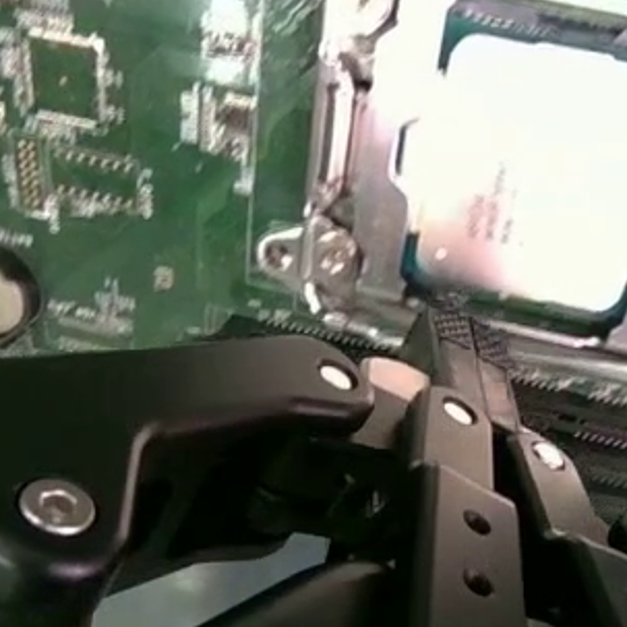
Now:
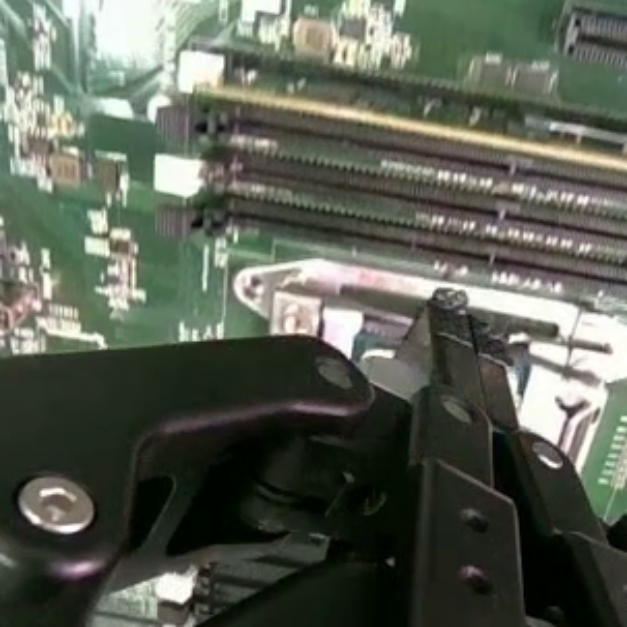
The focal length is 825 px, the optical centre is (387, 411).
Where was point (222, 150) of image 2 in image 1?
out of view
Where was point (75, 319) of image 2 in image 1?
[66, 14]
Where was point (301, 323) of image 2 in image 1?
[368, 3]
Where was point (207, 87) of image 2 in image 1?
out of view
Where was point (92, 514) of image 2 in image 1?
on the gripper
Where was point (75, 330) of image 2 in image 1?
[66, 30]
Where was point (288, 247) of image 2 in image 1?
out of view
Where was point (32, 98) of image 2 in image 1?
out of view
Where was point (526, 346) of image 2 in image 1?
out of view
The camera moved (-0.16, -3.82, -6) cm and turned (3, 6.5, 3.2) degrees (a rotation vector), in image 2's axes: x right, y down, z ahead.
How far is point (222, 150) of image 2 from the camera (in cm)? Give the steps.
Match in image 1: out of view, so can't triangulate
Estimated depth ≈ 17.4 cm
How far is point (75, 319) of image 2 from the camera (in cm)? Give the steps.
Match in image 1: (66, 14)
Lens distortion: small
Without the rotation = (66, 14) rotated by (-3, -6.5, -3.2) degrees = (-60, 68)
Shift in y = 68 - 319 = -251 px
Pixels from centre = 68 - 411 = -343 px
Depth = (focal length * move down - pixels from centre * move ahead) / shift = (825 * (-3.82) - (-343) * (-6)) / (-251) = (-3151.5 - 2058) / (-251) = -5209.5 / (-251) = 20.8 cm
